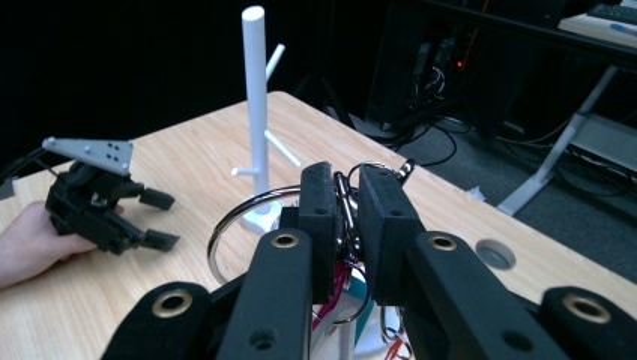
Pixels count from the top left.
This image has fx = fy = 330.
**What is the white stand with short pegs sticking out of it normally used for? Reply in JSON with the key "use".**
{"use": "hanging things such as mugs or keys"}

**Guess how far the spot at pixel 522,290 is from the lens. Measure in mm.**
381 mm

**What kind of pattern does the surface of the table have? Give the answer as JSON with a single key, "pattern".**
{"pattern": "light wood grain"}

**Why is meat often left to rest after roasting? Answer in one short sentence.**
Resting helps the meat keep its juices when it is cut.

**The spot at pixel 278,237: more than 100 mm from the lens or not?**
no

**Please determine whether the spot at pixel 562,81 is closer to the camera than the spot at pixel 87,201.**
no

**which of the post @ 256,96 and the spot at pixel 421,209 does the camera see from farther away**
the spot at pixel 421,209

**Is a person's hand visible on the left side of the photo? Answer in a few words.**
Yes, a hand is visible.

